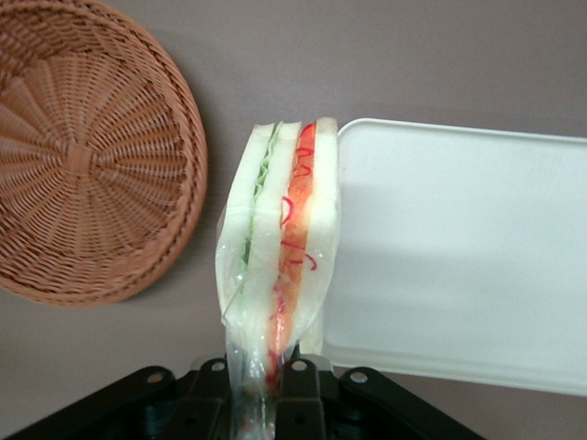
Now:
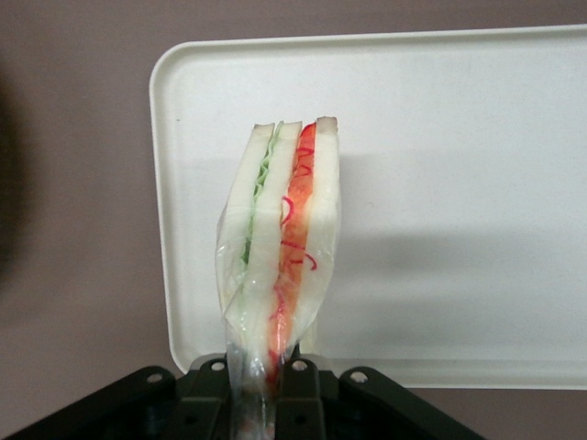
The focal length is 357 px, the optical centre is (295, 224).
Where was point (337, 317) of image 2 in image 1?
[436, 326]
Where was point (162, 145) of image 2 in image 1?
hidden
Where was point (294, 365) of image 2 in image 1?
on the gripper
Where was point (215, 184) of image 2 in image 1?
[362, 218]
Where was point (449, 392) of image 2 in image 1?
[511, 391]
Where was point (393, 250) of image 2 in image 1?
[485, 281]
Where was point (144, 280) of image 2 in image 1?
hidden
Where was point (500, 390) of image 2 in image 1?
[550, 394]
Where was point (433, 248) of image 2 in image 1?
[515, 284]
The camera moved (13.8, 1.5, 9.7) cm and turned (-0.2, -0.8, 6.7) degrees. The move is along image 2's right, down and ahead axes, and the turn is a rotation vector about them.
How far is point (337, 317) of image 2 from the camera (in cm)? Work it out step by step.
In image 1: (436, 326)
Lens distortion: small
Without the rotation = (436, 326) rotated by (0.2, 0.8, -6.7) degrees = (453, 308)
Disparity in x = 453 - 337 = 116 px
Pixels from centre = 453 - 295 = 158 px
Depth = (focal length * move right - pixels from centre * move ahead) / disparity = (357 * 13.8 - 158 * 9.7) / 116 = (4926.6 - 1532.6) / 116 = 3394 / 116 = 29.3 cm
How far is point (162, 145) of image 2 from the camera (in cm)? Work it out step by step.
In image 1: hidden, so can't triangulate
Estimated depth ≈ 27.2 cm
